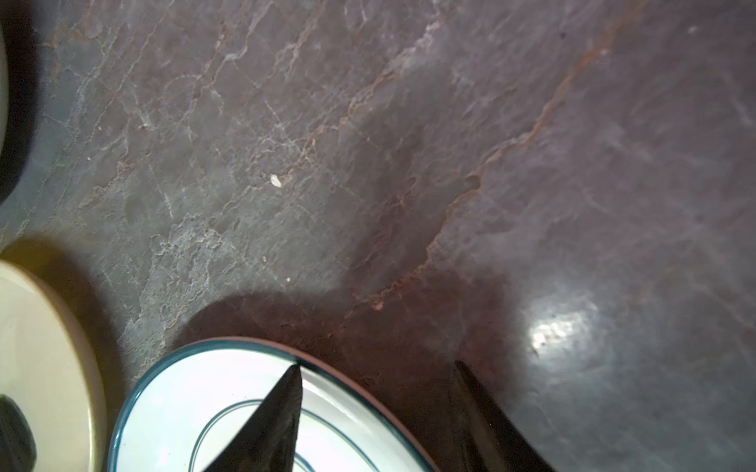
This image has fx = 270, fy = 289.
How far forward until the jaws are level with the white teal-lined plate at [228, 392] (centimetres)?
0.9 centimetres or so.
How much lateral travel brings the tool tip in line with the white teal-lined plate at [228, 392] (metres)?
My estimate is 0.059 metres left.
